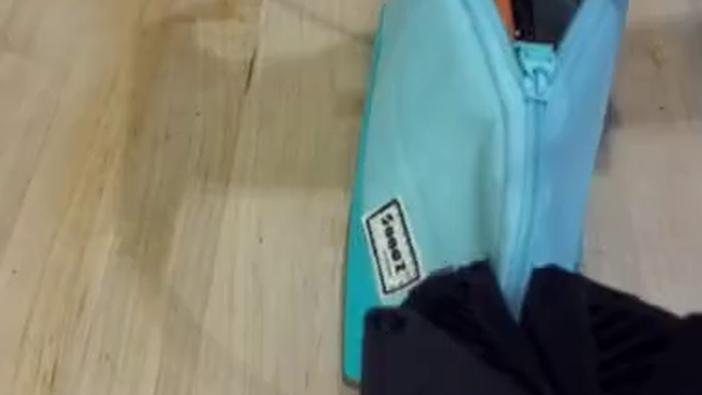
point x=127, y=331 depth estimate	26.7 cm
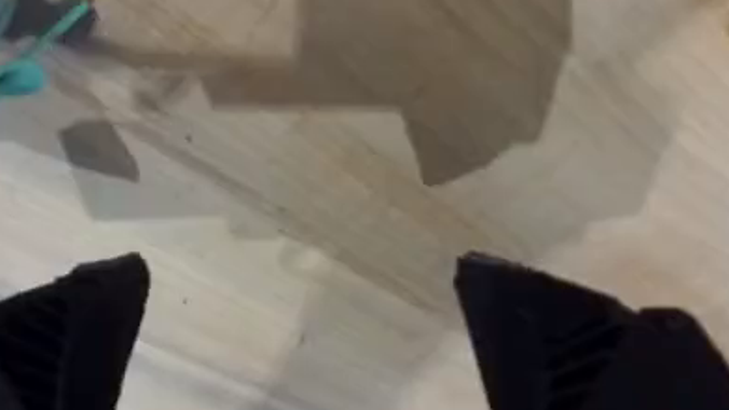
point x=137, y=235 depth estimate	23.7 cm
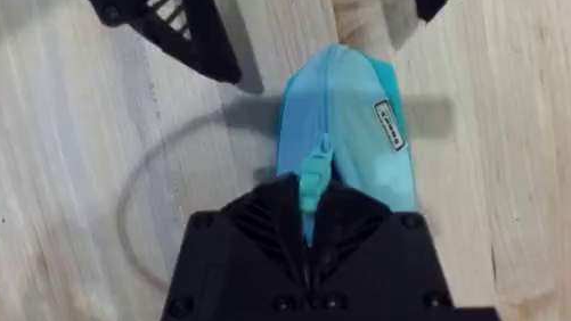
point x=271, y=64 depth estimate	30.0 cm
